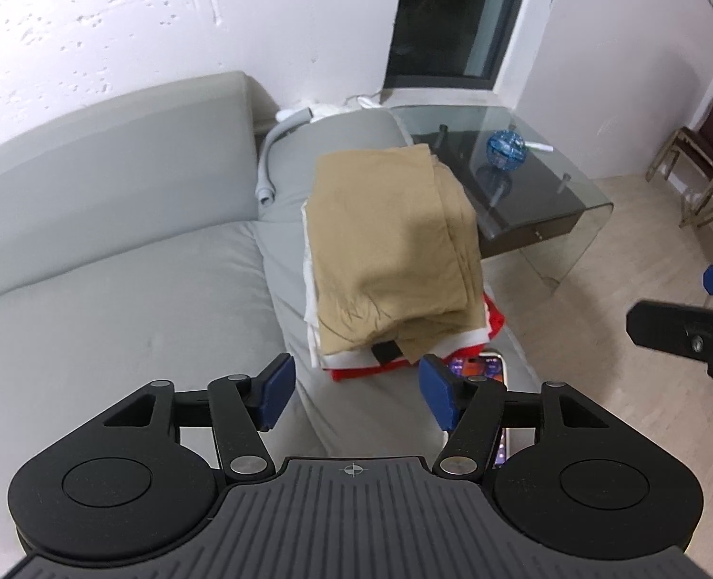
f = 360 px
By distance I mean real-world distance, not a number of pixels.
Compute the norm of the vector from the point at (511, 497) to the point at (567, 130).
around 60.7 in

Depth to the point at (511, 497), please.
around 2.0 in

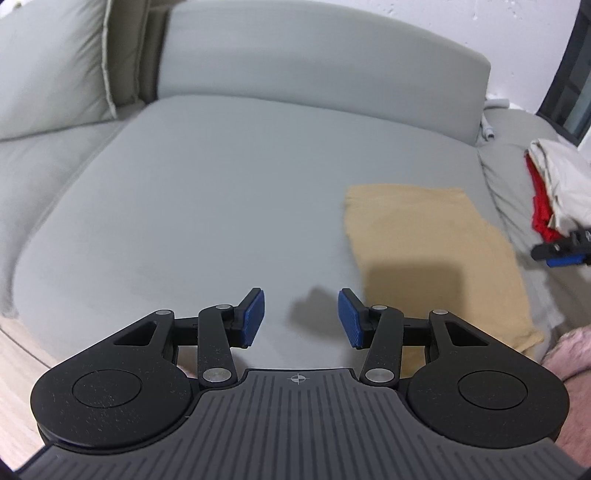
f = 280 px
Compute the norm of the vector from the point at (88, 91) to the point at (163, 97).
around 8.9 in

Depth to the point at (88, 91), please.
around 16.8 in

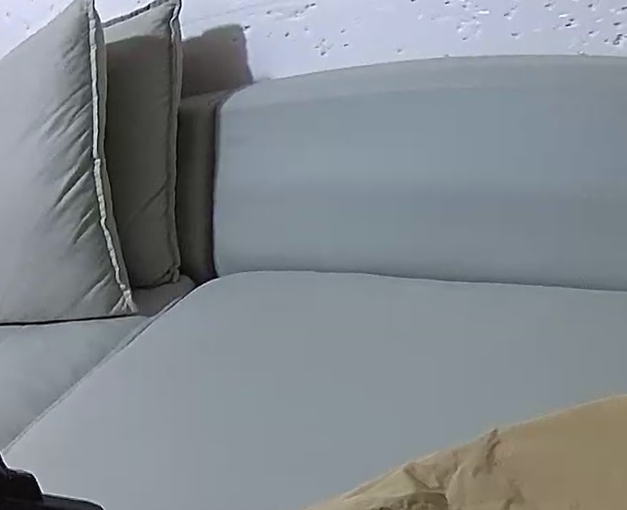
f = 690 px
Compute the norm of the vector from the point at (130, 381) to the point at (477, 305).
around 16.5 in

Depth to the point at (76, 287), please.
around 38.9 in

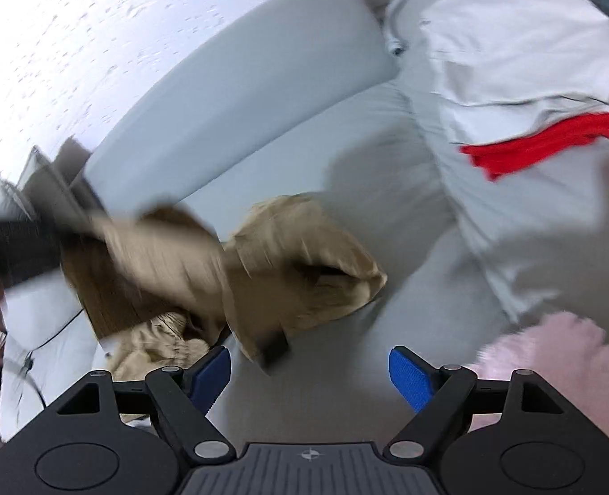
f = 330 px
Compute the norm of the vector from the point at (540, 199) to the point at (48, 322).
around 51.4 in

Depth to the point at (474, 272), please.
around 11.6 in

